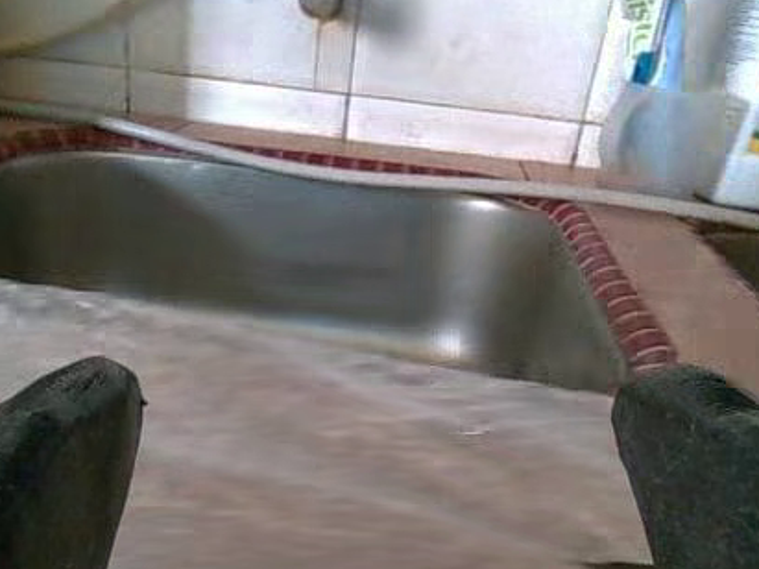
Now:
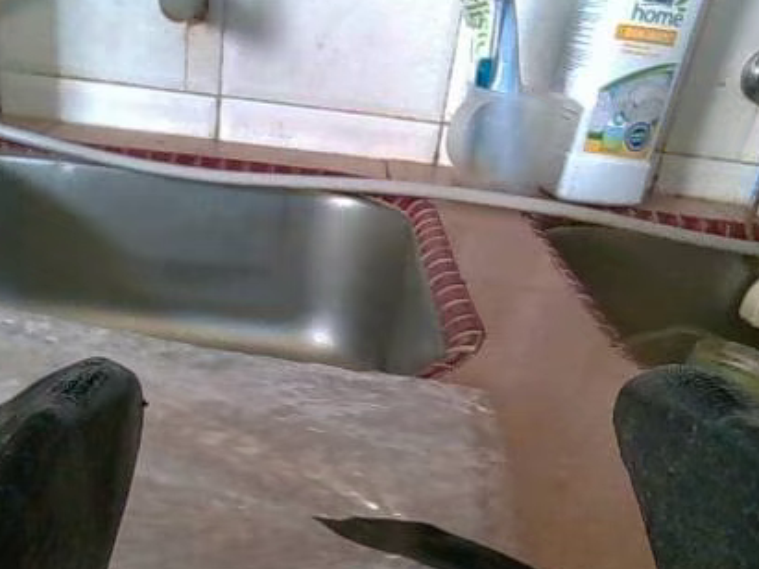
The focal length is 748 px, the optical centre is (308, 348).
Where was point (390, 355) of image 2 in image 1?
[528, 363]
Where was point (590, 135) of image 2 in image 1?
[755, 135]
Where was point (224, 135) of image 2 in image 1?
[352, 135]
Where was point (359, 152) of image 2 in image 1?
[493, 152]
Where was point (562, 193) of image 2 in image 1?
[719, 196]
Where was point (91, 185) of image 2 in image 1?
[220, 184]
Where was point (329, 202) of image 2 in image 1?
[467, 204]
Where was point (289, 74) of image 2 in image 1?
[422, 72]
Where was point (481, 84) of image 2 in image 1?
[638, 79]
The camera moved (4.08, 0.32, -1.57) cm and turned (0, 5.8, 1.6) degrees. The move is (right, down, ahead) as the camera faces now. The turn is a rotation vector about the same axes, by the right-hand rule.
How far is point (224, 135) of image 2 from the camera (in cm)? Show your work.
In image 1: (352, 135)
Lens distortion: small
With the camera's turn undone = (352, 135) rotated by (0, -5.8, -1.6) degrees = (270, 135)
Shift in x = 270 - 224 = 46 px
Pixels from centre = 270 - 308 = -38 px
Depth = (focal length * move right - pixels from centre * move ahead) / shift = (748 * 4.08 - (-38) * (-1.57)) / 46 = (3051.84 - 59.66) / 46 = 2992.18 / 46 = 65.0 cm
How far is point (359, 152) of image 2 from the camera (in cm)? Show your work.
In image 1: (493, 152)
Lens distortion: small
With the camera's turn undone = (493, 152) rotated by (0, -5.8, -1.6) degrees = (409, 152)
Shift in x = 409 - 359 = 50 px
Pixels from centre = 409 - 308 = 101 px
Depth = (focal length * move right - pixels from centre * move ahead) / shift = (748 * 4.08 - 101 * (-1.57)) / 50 = (3051.84 - (-158.57)) / 50 = 3210.41 / 50 = 64.2 cm
